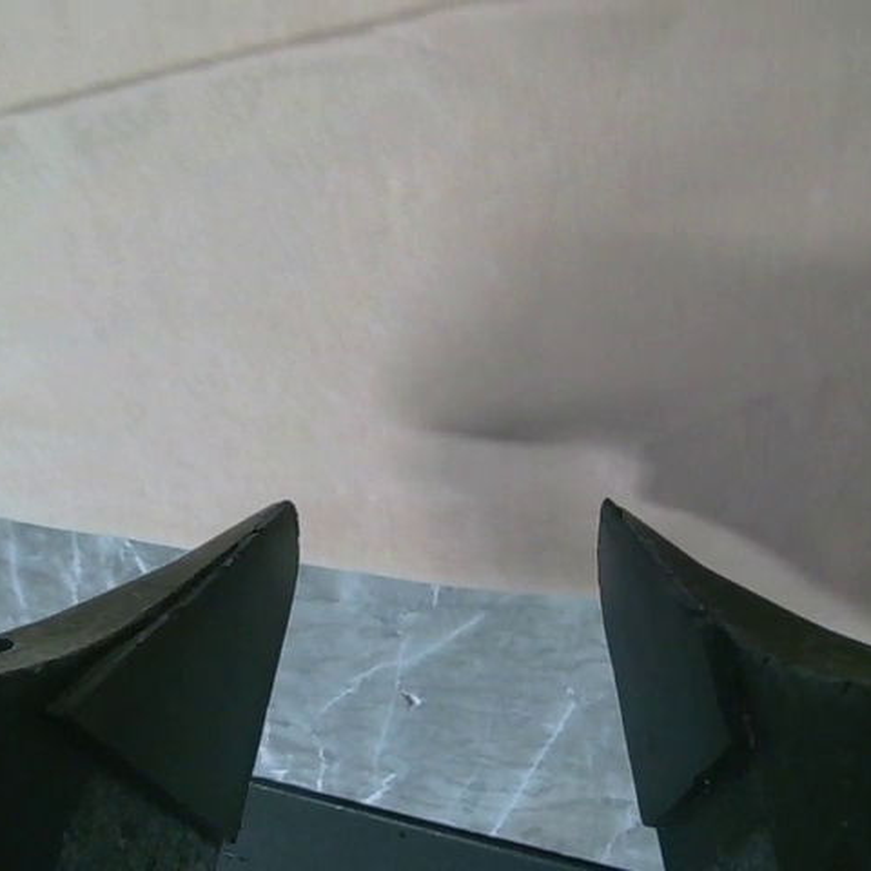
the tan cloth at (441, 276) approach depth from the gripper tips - 1.6 inches
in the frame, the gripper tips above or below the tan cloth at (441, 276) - below
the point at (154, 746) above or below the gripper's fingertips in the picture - below
